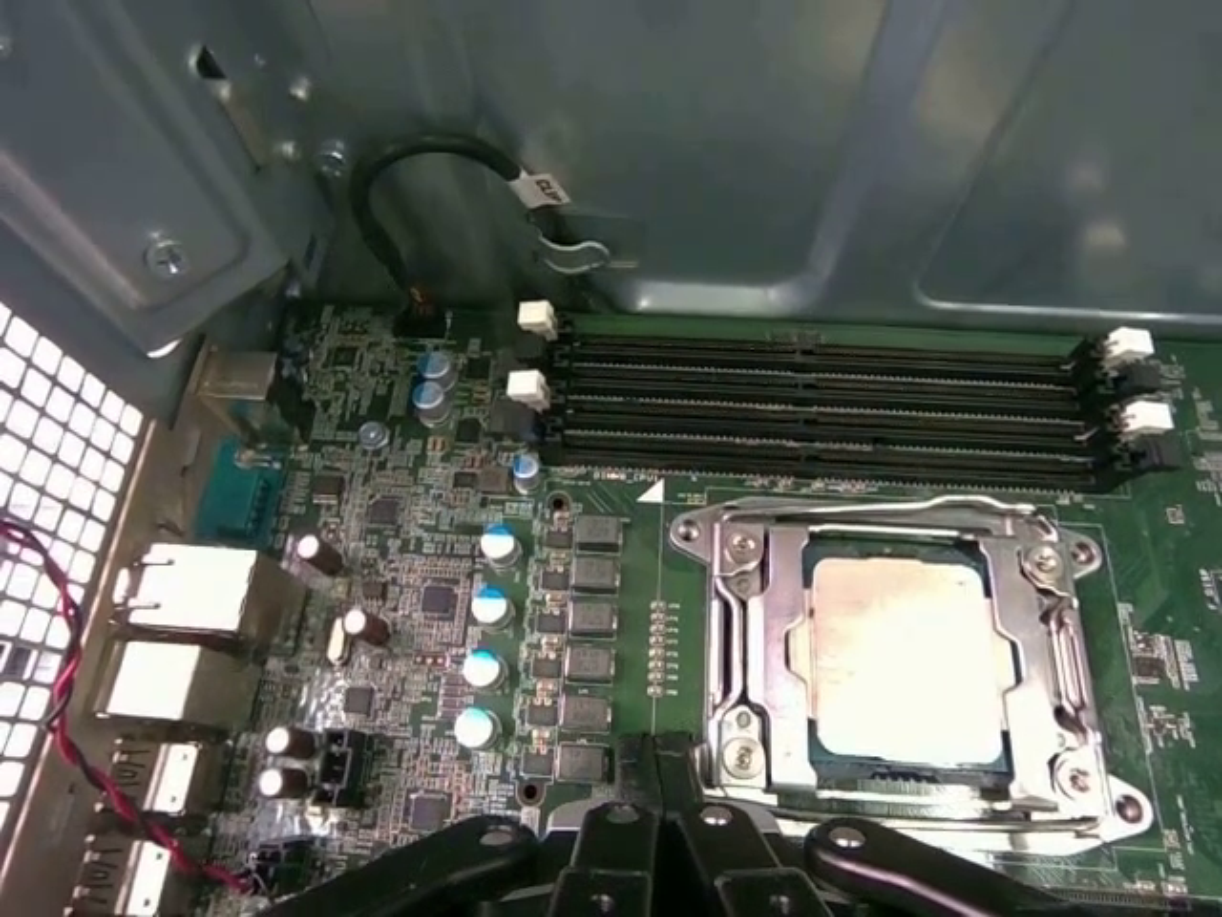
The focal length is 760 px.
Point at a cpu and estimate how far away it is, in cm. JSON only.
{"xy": [907, 660], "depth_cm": 16.5}
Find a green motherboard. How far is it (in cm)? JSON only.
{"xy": [421, 554], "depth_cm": 18.5}
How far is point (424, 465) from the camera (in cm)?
19.4
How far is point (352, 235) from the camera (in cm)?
18.3
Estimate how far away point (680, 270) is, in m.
0.201
